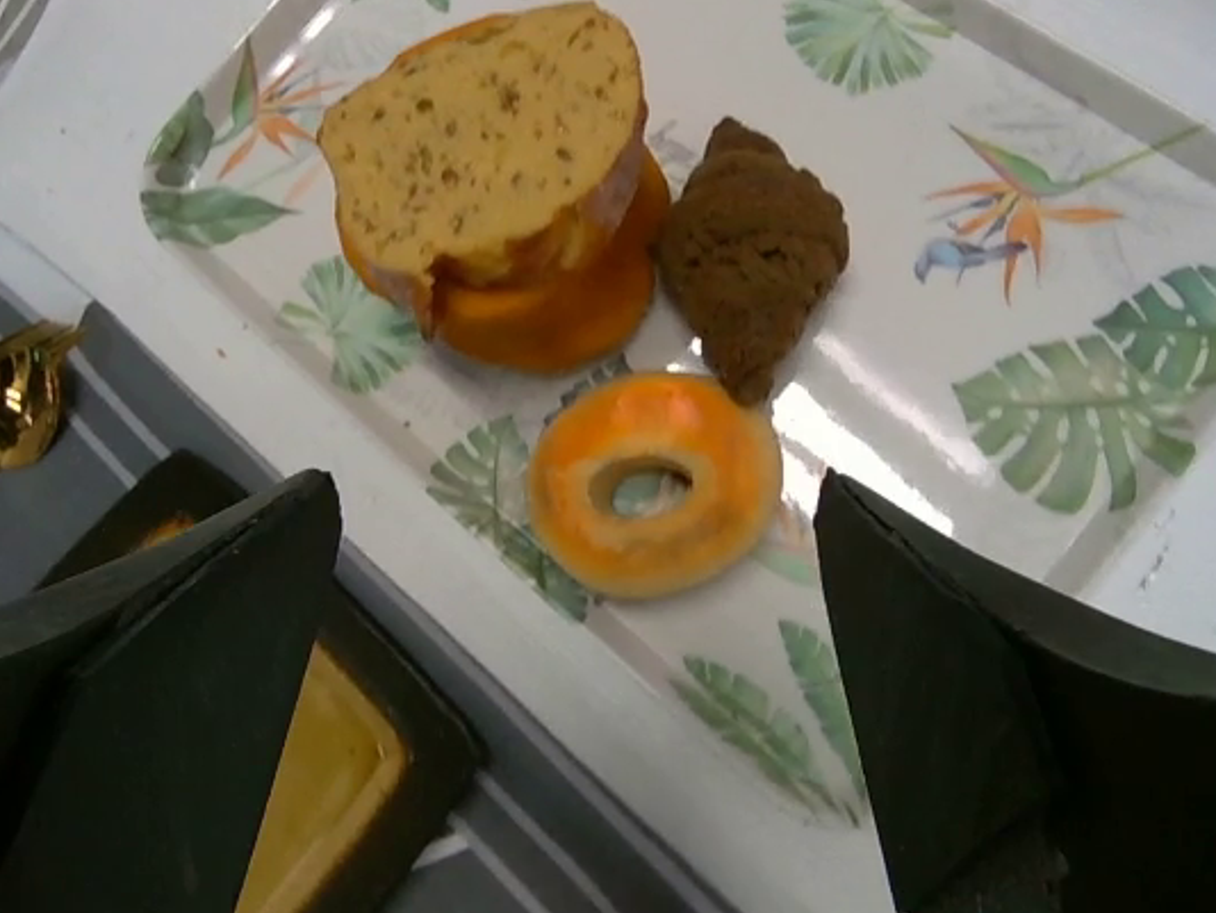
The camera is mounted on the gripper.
Operator: Any idea how wide the bread @ (483, 160) is?
Robot: Somewhere near 4.3 in.
Operator: Range to the plate @ (1080, 269)?
Robot: Estimated at 13.8 in.
